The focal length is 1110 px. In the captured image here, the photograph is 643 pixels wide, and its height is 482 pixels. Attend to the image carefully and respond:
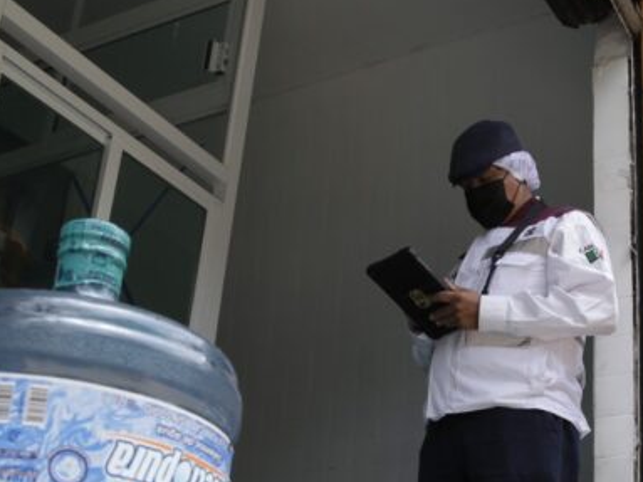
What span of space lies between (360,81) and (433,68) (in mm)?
456

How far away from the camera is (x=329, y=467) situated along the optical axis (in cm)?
536

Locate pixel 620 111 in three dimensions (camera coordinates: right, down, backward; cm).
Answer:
(102, -44, -374)

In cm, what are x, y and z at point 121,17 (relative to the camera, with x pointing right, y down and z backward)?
(-66, -74, -398)

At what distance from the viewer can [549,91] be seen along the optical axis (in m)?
5.41

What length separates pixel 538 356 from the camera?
2847 millimetres

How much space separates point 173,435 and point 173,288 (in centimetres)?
236

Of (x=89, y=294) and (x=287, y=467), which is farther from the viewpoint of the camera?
(x=287, y=467)

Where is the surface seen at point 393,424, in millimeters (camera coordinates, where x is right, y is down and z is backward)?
(347, 880, -5276)

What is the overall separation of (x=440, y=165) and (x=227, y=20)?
174 centimetres

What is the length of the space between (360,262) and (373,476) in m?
1.15

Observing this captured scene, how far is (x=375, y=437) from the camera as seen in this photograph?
5304 mm

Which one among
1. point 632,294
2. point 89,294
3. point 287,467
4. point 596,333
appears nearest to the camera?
point 89,294

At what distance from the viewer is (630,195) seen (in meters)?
3.58

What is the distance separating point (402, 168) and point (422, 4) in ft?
2.69

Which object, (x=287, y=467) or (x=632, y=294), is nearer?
(x=632, y=294)

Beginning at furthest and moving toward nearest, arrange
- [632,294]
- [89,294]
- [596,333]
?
[632,294] → [596,333] → [89,294]

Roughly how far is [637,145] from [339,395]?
7.60 feet

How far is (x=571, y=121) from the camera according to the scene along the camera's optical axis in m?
5.30

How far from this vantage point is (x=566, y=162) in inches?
207

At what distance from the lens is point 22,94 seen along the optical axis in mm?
3215

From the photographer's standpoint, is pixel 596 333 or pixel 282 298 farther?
pixel 282 298

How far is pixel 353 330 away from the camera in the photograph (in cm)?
564
